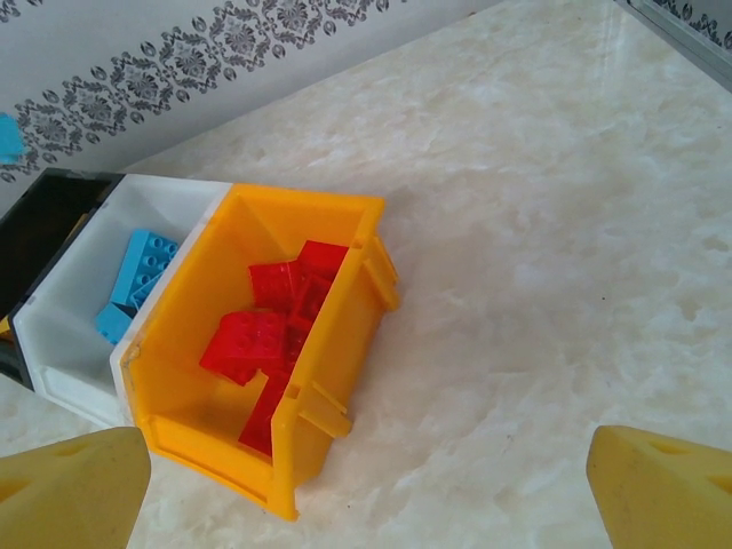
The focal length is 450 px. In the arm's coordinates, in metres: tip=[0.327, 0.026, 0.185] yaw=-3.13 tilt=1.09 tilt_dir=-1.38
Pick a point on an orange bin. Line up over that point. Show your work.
Orange bin: at (193, 287)
Spot straight below the gripper: (479, 533)
Gap right in the image ≈ -0.152 m
Gap up in the image ≈ 0.138 m
Image right, in the arm's axes = (cos(yaw), sin(yaw)) = (cos(-3.13), sin(-3.13)) = (-1.000, -0.012)
Image up, in the arm's axes = (-sin(yaw), cos(yaw)) = (0.012, -1.000)
Move = gap right × image right + gap up × image up = -0.152 × (-1.000, -0.012) + 0.138 × (0.012, -1.000) = (0.154, -0.136) m
New position = tip + move = (0.327, 0.026) + (0.154, -0.136) = (0.481, -0.110) m
Distance to move = √(0.154² + (-0.136)²) = 0.205 m
Already lined up (within 0.02 m)? 0.205 ≥ 0.02, so no
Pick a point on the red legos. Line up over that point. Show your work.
Red legos: at (268, 333)
Spot straight below the gripper: (479, 533)
Gap right in the image ≈ -0.109 m
Gap up in the image ≈ 0.110 m
Image right, in the arm's axes = (cos(yaw), sin(yaw)) = (cos(-3.13), sin(-3.13)) = (-1.000, -0.012)
Image up, in the arm's axes = (-sin(yaw), cos(yaw)) = (0.012, -1.000)
Move = gap right × image right + gap up × image up = -0.109 × (-1.000, -0.012) + 0.110 × (0.012, -1.000) = (0.110, -0.109) m
New position = tip + move = (0.327, 0.026) + (0.110, -0.109) = (0.437, -0.083) m
Distance to move = √(0.110² + (-0.109)²) = 0.155 m
Already lined up (within 0.02 m)? 0.155 ≥ 0.02, so no
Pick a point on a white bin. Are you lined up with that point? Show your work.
White bin: at (58, 333)
Spot straight below the gripper: (479, 533)
Gap right in the image ≈ -0.285 m
Gap up in the image ≈ 0.135 m
Image right, in the arm's axes = (cos(yaw), sin(yaw)) = (cos(-3.13), sin(-3.13)) = (-1.000, -0.012)
Image up, in the arm's axes = (-sin(yaw), cos(yaw)) = (0.012, -1.000)
Move = gap right × image right + gap up × image up = -0.285 × (-1.000, -0.012) + 0.135 × (0.012, -1.000) = (0.287, -0.132) m
New position = tip + move = (0.327, 0.026) + (0.287, -0.132) = (0.614, -0.106) m
Distance to move = √(0.287² + (-0.132)²) = 0.316 m
Lined up (within 0.02 m)? 0.316 ≥ 0.02, so no
